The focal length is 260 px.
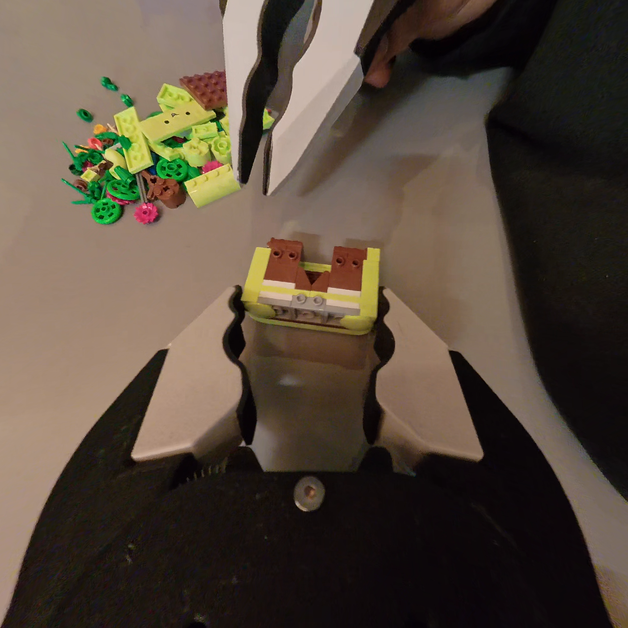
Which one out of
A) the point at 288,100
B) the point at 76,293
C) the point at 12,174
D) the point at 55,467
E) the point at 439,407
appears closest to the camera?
the point at 439,407

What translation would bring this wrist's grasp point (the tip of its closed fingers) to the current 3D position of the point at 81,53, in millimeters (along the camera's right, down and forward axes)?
(-189, -198, 62)

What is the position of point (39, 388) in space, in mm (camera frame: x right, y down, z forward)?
(-155, 42, 149)

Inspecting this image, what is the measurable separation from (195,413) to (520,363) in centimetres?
16.5

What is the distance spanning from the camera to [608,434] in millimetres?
113

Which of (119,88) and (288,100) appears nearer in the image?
(288,100)

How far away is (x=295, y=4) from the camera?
4.56 inches

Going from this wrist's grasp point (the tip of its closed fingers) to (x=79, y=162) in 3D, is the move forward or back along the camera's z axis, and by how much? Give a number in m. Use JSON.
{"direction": "forward", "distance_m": 0.024}

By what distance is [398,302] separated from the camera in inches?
4.60

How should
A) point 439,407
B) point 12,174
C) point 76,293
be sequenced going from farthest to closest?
point 12,174 > point 76,293 > point 439,407

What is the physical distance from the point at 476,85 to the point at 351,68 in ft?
0.523

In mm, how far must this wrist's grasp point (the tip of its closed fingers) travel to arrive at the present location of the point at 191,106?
154

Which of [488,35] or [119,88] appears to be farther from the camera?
[119,88]

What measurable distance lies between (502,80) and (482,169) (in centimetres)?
8.7

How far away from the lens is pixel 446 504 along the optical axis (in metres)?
0.049

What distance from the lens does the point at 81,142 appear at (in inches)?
7.57

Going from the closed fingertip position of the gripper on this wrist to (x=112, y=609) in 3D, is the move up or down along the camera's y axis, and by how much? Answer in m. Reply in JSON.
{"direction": "down", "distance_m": 0.057}

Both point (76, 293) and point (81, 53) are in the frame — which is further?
point (81, 53)

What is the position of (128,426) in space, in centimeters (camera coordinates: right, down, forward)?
(-4.6, 2.8, 6.6)

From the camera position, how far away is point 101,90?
0.205 meters

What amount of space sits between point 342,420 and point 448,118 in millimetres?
219

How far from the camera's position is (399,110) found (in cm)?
19.3

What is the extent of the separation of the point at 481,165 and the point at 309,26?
133 mm

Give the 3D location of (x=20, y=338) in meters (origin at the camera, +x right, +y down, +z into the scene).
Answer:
(-0.175, 0.015, 0.157)

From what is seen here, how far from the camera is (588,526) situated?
4.95 inches

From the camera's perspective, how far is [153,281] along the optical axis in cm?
16.4
